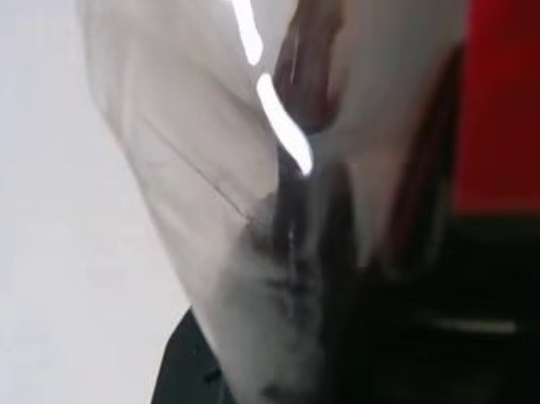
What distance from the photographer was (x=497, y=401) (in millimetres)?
66

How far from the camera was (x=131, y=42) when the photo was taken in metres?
0.252

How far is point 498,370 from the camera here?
6.7 cm

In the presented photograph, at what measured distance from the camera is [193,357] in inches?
3.02

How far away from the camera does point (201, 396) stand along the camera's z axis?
72 millimetres
